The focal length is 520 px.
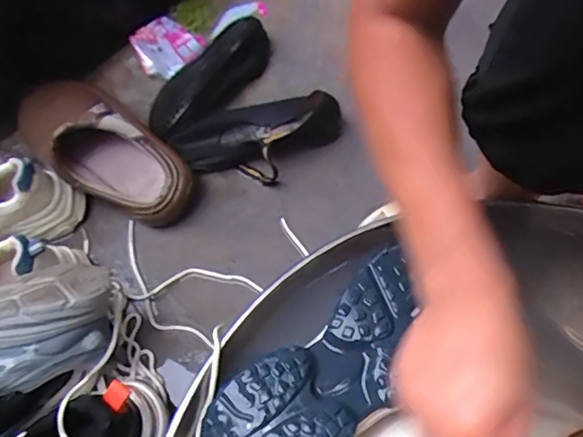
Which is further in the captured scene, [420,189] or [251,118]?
[251,118]

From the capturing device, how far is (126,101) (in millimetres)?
804

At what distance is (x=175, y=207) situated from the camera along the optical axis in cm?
68.1

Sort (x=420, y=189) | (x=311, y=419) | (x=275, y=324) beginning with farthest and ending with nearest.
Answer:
(x=275, y=324) > (x=311, y=419) > (x=420, y=189)

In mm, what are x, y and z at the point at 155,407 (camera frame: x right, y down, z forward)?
(-149, 208, 566)

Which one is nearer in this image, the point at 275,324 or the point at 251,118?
the point at 275,324

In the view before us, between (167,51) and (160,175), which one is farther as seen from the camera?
(167,51)

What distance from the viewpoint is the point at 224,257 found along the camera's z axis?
663mm

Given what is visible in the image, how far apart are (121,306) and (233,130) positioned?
28.9 centimetres

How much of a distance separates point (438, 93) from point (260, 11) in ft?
1.969

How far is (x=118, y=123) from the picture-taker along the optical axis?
0.670 metres

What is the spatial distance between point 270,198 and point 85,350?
30.4 cm

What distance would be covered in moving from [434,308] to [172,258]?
0.405 m

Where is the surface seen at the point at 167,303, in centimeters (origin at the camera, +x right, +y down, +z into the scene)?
(-15.4, 10.5, 63.8)

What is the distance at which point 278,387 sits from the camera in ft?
1.370

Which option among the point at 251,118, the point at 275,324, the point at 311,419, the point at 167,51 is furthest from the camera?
the point at 167,51

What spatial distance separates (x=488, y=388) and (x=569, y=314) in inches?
8.12

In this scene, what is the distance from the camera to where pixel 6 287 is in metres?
0.526

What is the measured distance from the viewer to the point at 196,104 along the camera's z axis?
0.735m

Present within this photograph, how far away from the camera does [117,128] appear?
671 mm

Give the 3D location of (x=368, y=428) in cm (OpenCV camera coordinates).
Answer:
(6.3, 17.2, 42.1)

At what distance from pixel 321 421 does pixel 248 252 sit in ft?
0.983

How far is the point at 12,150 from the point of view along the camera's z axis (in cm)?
117.1
